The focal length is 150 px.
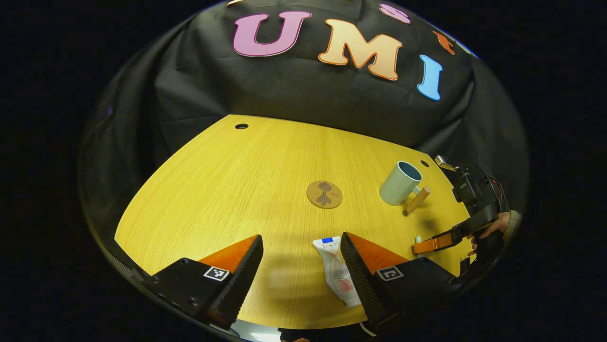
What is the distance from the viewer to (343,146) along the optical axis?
1.766ft

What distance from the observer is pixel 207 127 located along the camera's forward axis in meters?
0.611

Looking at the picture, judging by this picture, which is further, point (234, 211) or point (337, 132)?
point (337, 132)

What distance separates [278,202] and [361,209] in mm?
181

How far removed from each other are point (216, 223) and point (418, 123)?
2.941 ft

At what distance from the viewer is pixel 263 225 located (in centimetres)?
24.9

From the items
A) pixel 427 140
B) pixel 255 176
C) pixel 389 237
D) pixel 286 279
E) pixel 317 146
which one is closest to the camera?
pixel 286 279

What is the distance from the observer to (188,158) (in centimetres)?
35.1

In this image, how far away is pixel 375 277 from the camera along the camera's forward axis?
0.066 m

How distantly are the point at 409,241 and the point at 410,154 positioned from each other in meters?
0.560

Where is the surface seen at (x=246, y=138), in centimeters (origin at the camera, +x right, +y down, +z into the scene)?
(-19.3, -13.7, 47.5)

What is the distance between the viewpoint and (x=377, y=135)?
2.177ft

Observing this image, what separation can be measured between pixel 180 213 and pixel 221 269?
255mm

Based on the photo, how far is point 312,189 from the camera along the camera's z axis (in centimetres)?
33.7

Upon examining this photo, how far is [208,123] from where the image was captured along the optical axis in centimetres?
59.8

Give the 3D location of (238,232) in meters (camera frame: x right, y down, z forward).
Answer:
(-0.112, 0.114, 0.228)

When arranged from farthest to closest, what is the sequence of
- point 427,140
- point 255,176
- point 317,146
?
point 427,140 → point 317,146 → point 255,176

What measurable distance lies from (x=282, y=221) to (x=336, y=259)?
12.3 centimetres

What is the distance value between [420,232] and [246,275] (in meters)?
0.388

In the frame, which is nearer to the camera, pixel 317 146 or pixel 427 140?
pixel 317 146

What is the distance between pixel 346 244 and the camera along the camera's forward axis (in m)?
0.128

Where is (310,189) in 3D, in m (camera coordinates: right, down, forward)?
(0.016, 0.037, 0.336)

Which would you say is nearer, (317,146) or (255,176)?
(255,176)
